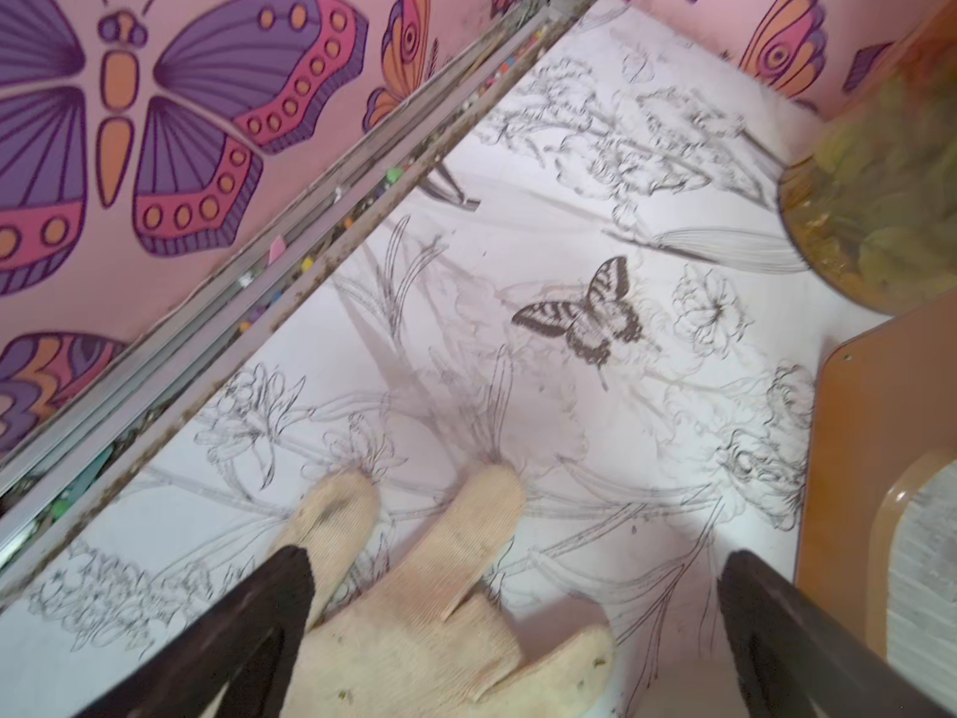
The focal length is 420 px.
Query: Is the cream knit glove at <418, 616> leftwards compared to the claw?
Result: Yes
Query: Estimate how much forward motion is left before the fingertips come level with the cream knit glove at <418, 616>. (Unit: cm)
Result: Roughly 4.3 centimetres.
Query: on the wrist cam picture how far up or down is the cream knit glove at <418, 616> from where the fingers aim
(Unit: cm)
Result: 8.6 centimetres down in the wrist view.
